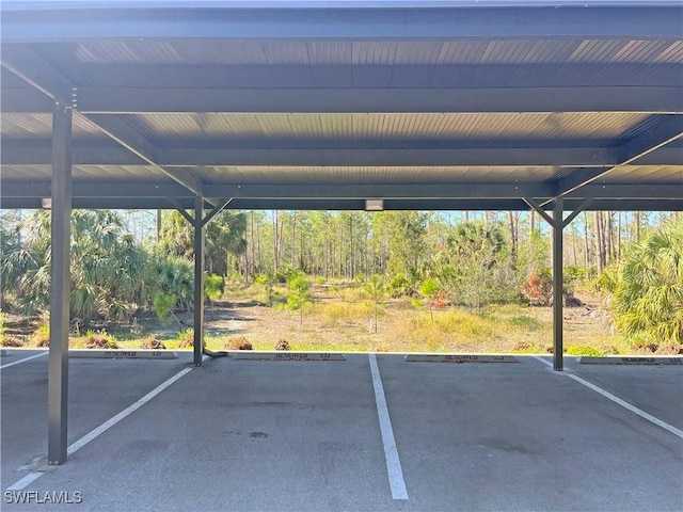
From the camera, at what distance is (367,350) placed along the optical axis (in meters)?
11.2

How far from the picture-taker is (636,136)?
4.80 m

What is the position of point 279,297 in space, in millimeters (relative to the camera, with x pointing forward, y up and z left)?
(18375, -1743, 2648)

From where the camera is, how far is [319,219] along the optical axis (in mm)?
25594

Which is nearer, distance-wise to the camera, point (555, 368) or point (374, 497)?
point (374, 497)

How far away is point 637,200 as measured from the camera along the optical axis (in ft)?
25.7

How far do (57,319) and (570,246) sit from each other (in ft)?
112

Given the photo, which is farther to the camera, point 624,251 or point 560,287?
point 624,251

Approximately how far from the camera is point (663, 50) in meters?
3.09

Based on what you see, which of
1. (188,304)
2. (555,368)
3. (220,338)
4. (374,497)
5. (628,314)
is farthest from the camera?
(188,304)

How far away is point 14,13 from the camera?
245 centimetres

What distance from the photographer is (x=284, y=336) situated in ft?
42.0

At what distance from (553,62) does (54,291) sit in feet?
14.0

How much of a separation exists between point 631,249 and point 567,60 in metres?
8.93

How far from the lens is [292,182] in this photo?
7074 mm

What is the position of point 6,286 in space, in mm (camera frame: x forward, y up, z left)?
(10367, -728, 8007)

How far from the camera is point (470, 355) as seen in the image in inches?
322

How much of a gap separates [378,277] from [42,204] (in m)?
11.4

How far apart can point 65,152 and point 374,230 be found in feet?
61.7

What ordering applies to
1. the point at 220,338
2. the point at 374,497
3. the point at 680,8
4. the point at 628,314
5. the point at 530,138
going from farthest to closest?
the point at 220,338 → the point at 628,314 → the point at 530,138 → the point at 374,497 → the point at 680,8

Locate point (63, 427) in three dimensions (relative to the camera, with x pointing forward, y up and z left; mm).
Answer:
(3547, -1402, 2276)

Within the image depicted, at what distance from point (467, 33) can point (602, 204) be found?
22.5 ft

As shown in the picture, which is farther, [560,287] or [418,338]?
[418,338]
